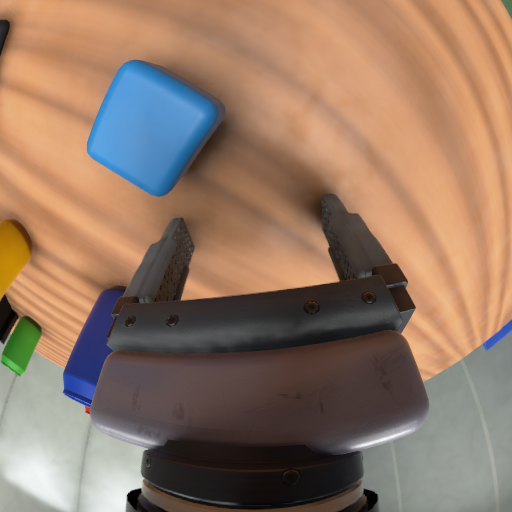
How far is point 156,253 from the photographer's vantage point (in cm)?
11.5

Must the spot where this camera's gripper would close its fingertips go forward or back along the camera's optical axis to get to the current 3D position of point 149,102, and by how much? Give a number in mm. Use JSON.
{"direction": "back", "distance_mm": 84}

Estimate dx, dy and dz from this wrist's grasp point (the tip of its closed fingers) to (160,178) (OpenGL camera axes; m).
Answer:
(-0.042, 0.012, 0.061)

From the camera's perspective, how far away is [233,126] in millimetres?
111

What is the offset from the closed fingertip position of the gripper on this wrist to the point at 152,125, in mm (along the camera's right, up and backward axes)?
(-41, 31, 77)

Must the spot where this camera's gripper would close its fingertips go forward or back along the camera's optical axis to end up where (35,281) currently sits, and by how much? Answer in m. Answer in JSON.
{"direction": "forward", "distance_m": 0.046}

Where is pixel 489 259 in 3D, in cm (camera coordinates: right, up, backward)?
(30.7, -0.5, -17.7)

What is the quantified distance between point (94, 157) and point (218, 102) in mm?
66

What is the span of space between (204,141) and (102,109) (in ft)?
0.173

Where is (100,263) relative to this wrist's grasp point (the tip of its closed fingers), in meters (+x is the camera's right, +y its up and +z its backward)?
(-0.146, -0.031, -0.024)

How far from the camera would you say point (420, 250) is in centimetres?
16.8

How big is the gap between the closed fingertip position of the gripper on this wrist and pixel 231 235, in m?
0.019

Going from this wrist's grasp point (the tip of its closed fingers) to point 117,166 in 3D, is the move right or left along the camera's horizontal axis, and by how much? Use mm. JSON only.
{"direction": "left", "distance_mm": 63}

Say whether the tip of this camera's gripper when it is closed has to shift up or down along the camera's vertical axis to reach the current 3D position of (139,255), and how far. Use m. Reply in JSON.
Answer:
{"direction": "down", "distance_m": 0.023}

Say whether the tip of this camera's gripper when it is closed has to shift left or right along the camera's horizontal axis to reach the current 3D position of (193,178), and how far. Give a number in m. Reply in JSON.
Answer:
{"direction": "left", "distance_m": 0.038}

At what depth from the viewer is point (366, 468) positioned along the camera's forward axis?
216.4 centimetres

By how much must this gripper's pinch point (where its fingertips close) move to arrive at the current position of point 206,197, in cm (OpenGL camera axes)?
(-3.1, 1.5, 1.2)

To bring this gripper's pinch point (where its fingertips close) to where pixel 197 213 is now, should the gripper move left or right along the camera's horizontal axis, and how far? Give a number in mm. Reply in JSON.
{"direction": "left", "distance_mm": 38}

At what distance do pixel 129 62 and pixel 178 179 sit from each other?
63 mm

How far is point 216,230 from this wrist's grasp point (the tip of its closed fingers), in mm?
27
